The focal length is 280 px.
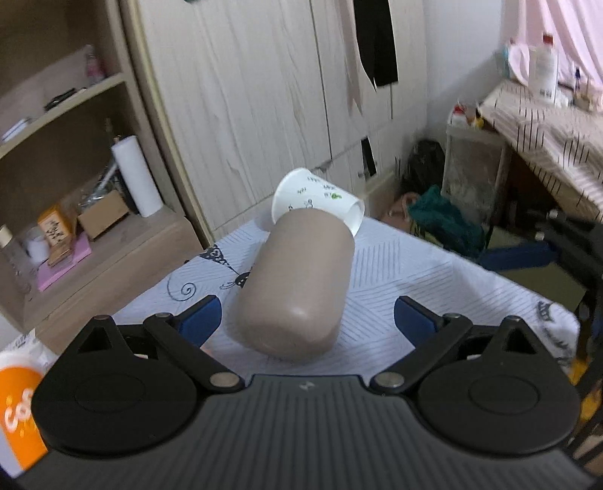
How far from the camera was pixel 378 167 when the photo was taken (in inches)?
39.08

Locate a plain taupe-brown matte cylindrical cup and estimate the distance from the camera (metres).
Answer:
(298, 287), 0.179 metres

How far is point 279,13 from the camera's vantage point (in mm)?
451

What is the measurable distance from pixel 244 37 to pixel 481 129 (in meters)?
0.748

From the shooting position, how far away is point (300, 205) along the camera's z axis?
0.287 m

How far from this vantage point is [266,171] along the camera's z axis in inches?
24.24

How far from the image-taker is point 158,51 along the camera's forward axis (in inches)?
13.40

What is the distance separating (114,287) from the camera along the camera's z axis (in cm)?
47.1

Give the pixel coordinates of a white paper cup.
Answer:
[317, 202]

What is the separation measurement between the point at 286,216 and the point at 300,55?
0.487 metres

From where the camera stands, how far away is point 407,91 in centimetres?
96.4

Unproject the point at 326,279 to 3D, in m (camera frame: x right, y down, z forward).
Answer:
(0.015, 0.033, 0.194)

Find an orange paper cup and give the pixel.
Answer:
[19,411]

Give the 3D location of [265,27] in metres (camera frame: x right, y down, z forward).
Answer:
(-0.079, -0.407, 0.448)

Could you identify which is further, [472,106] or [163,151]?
[472,106]

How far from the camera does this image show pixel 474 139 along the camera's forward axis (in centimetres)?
76.5

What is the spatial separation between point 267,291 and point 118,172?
602 mm

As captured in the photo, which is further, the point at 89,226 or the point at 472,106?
the point at 472,106

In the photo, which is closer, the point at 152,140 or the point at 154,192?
the point at 152,140

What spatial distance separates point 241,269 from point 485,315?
9.75 inches
